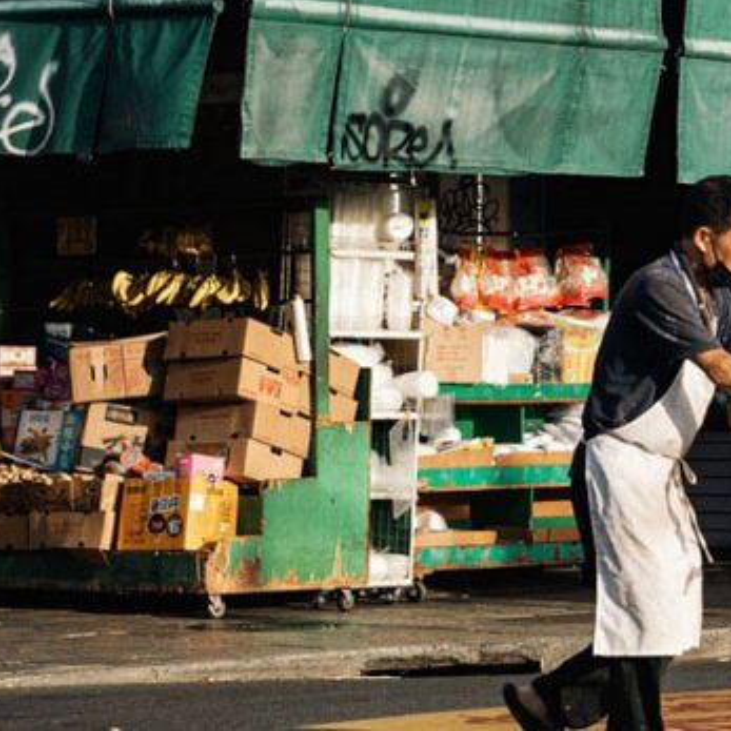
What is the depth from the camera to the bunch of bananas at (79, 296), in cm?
1620.3
